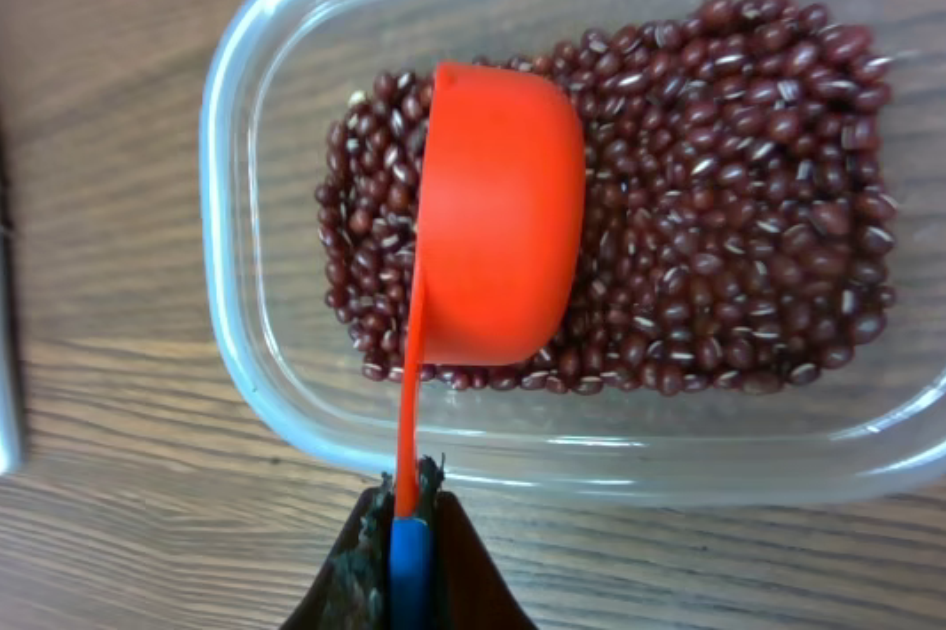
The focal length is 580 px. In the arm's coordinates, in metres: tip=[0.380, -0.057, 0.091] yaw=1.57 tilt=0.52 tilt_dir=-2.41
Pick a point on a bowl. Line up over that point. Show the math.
Bowl: at (858, 435)
Where the gripper would land: (535, 403)
Offset right in the image ≈ 0.088 m
Offset up in the image ≈ -0.002 m
Image right, in the arm's axes = (cos(yaw), sin(yaw)) = (cos(1.57), sin(1.57)) = (0.001, 1.000)
Image up, in the arm's axes = (-sin(yaw), cos(yaw)) = (-1.000, 0.001)
Move = offset right × image right + offset up × image up = 0.088 × (0.001, 1.000) + (-0.002) × (-1.000, 0.001) = (0.002, 0.088) m
New position = tip + move = (0.380, -0.057) + (0.002, 0.088) = (0.382, 0.031) m
Distance to move = √(0.002² + 0.088²) = 0.088 m
Lined up before the move (within 0.02 m)? 0.088 ≥ 0.02, so no
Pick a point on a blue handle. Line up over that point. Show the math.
Blue handle: at (412, 535)
Where the gripper would land: (535, 403)
Offset right in the image ≈ 0.007 m (measured in the arm's xy plane; from this camera angle, the point appears left of the landing spot)
Offset up in the image ≈ 0.007 m (measured in the arm's xy plane; from this camera angle, the point appears below the landing spot)
Image right, in the arm's axes = (cos(yaw), sin(yaw)) = (cos(1.57), sin(1.57)) = (0.001, 1.000)
Image up, in the arm's axes = (-sin(yaw), cos(yaw)) = (-1.000, 0.001)
Move = offset right × image right + offset up × image up = 0.007 × (0.001, 1.000) + 0.007 × (-1.000, 0.001) = (-0.007, 0.007) m
New position = tip + move = (0.380, -0.057) + (-0.007, 0.007) = (0.373, -0.050) m
Distance to move = √((-0.007)² + 0.007²) = 0.010 m
Lined up before the move (within 0.02 m)? 0.010 < 0.02, so yes
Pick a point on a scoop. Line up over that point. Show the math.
Scoop: at (503, 165)
Where the gripper would land: (535, 403)
Offset right in the image ≈ 0.010 m (measured in the arm's xy plane; from this camera angle, the point appears left of the landing spot)
Offset up in the image ≈ 0.059 m
Image right, in the arm's axes = (cos(yaw), sin(yaw)) = (cos(1.57), sin(1.57)) = (0.001, 1.000)
Image up, in the arm's axes = (-sin(yaw), cos(yaw)) = (-1.000, 0.001)
Move = offset right × image right + offset up × image up = 0.010 × (0.001, 1.000) + 0.059 × (-1.000, 0.001) = (-0.059, 0.010) m
New position = tip + move = (0.380, -0.057) + (-0.059, 0.010) = (0.321, -0.047) m
Distance to move = √((-0.059)² + 0.010²) = 0.060 m
Lined up before the move (within 0.02 m)? 0.060 ≥ 0.02, so no
